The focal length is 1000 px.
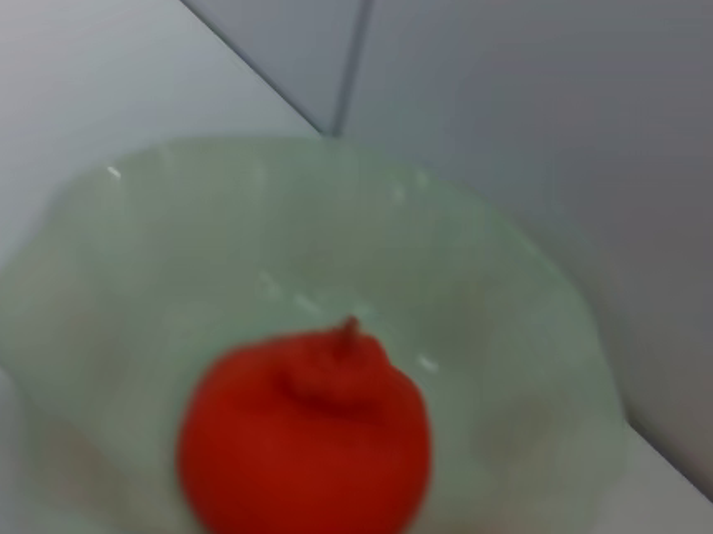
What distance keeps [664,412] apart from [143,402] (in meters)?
0.205

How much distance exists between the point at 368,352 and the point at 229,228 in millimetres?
109

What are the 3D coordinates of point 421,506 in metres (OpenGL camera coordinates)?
(0.023, -0.087, -0.361)

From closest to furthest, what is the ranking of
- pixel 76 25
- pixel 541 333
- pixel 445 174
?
pixel 541 333 < pixel 445 174 < pixel 76 25

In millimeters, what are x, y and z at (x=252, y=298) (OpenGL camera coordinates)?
(-42, -13, -410)

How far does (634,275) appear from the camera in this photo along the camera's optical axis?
15.20 inches

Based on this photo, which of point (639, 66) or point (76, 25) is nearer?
point (639, 66)

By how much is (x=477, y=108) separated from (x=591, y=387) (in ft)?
0.432

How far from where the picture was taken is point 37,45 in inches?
20.14

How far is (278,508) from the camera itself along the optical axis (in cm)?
30.9

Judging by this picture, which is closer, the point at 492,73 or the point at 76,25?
the point at 492,73

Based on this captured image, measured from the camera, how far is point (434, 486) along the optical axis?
369 mm

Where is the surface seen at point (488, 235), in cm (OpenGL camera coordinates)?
(5.3, 1.3, -39.6)

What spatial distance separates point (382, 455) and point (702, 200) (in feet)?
0.473

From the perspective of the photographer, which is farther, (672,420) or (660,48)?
(672,420)

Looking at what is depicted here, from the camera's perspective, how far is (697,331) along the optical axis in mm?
373

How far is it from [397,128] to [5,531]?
240 millimetres

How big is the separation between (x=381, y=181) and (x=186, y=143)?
0.079 meters

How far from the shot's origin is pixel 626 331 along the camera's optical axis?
40.0cm

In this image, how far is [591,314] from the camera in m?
0.375

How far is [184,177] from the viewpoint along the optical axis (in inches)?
15.43

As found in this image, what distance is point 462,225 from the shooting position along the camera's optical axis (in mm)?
402

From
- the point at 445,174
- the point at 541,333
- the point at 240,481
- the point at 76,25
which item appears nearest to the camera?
the point at 240,481
